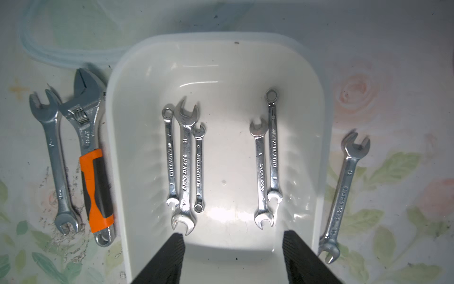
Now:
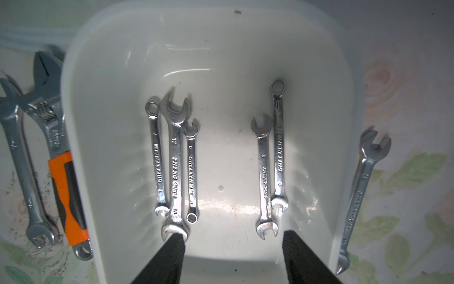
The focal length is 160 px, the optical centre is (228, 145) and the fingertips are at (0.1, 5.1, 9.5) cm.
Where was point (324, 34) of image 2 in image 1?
[299, 58]
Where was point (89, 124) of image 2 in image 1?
[122, 124]
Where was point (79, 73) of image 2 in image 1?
[120, 86]
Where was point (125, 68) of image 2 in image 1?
[150, 81]
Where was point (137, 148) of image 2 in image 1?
[153, 147]
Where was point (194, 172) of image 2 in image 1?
[201, 168]
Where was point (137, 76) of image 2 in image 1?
[156, 87]
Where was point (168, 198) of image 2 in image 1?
[178, 191]
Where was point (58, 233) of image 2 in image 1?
[81, 222]
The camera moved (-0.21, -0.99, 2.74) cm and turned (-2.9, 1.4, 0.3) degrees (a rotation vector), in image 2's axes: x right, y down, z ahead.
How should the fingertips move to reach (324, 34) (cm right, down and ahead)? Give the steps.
Same point in image 1: (299, 58)
Lens distortion: small
Without the rotation = (299, 58) rotated by (2.9, -1.4, -0.3) degrees = (296, 48)
Disparity in x = 296 - 324 = -28 px
Pixels from centre = 296 - 228 = 68 px
Depth = (focal length · move right - pixels from centre · move ahead) / disparity = (160 · (-0.21) - 68 · 2.74) / (-28) = (-33.6 - 186.32) / (-28) = -219.92 / (-28) = 7.9 cm
Right of the camera ≈ 4.8 cm
Down from the camera ≈ -5.1 cm
Offset = (right, down, depth) - fingertips = (4.8, -5.1, 7.9) - (0.1, 5.1, 9.5) = (4.7, -10.2, -1.6) cm
Would the fingertips close on that exact spot? no
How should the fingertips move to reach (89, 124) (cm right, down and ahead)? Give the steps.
Same point in image 1: (122, 124)
Lens distortion: small
Without the rotation = (122, 124) rotated by (2.9, -1.4, -0.3) degrees = (115, 116)
Disparity in x = 115 - 89 = 26 px
Pixels from centre = 115 - 228 = -113 px
Depth = (focal length · move right - pixels from centre · move ahead) / disparity = (160 · (-0.21) - (-113) · 2.74) / 26 = (-33.6 - (-309.62)) / 26 = 276.02 / 26 = 10.6 cm
Right of the camera = (x - centre x) · depth / focal length = (89 - 228) · 10.6 / 160 = -9.2 cm
Down from the camera = (y - centre y) · depth / focal length = (124 - 145) · 10.6 / 160 = -1.4 cm
Offset = (right, down, depth) - fingertips = (-9.2, -1.4, 10.6) - (0.1, 5.1, 9.5) = (-9.3, -6.5, 1.1) cm
Would the fingertips close on that exact spot? no
